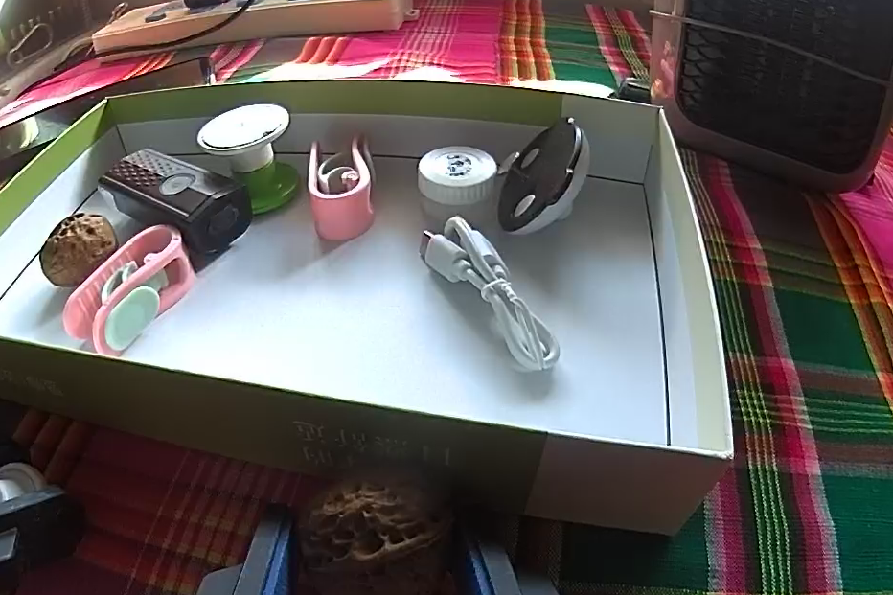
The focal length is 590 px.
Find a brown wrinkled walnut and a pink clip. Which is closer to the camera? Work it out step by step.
Brown wrinkled walnut: pixel (376, 537), depth ≈ 10.3 cm
Pink clip: pixel (338, 187), depth ≈ 19.9 cm
Depths: 10.3 < 19.9
Closer: brown wrinkled walnut
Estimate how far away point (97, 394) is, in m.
0.14
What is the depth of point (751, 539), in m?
0.12
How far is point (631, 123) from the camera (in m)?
0.18
